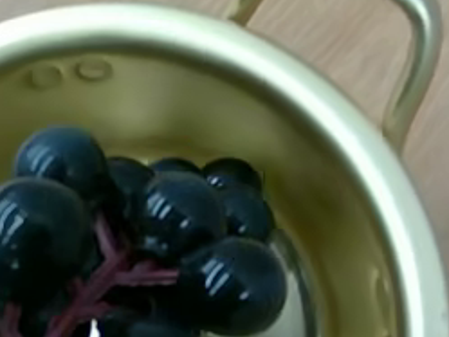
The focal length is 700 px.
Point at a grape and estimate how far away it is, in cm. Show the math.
Position in the image: (56, 255)
Edge pixels: (9, 183), (60, 284)
Span in pixels = √((60 − 9)² + (284 − 183)²) = 113 px
Actual span ≈ 2.0 cm
Depth = focal length × actual span ÷ span in pixels = 700 × 2.0 ÷ 113 = 12.4 cm
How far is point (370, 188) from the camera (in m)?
0.16
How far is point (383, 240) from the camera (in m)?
0.16
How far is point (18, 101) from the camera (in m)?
0.20
